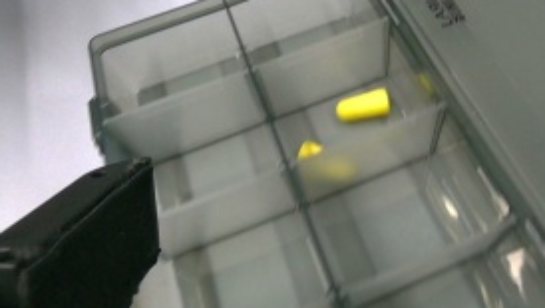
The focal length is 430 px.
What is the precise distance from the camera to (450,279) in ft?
0.543

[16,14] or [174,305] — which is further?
[16,14]

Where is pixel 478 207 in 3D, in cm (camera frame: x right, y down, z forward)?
(8.7, 2.3, 17.5)

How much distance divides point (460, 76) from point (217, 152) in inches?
4.80

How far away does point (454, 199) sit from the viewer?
17.9cm

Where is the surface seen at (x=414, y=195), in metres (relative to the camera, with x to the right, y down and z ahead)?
(0.062, 0.018, 0.184)

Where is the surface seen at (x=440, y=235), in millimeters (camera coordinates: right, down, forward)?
(70, 34, 174)

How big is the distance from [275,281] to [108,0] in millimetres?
205

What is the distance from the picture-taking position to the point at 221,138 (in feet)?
0.705

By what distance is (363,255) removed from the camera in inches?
6.98

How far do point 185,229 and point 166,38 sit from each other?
0.094 meters

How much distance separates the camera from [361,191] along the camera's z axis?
0.190 m

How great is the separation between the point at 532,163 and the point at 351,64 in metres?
0.091

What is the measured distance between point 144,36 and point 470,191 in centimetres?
16.3

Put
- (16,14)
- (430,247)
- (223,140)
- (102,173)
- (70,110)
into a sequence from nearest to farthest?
(102,173) → (430,247) → (223,140) → (70,110) → (16,14)

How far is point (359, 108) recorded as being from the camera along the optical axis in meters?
0.199

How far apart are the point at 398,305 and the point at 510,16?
0.158 metres

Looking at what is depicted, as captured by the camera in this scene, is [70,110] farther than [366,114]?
Yes

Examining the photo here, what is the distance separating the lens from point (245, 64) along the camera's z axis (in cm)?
23.5

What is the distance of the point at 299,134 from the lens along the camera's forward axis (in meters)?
0.209

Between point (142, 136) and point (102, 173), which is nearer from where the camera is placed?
point (102, 173)

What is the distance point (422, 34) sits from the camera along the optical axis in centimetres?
19.8

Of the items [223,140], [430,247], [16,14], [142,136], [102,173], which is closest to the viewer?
[102,173]
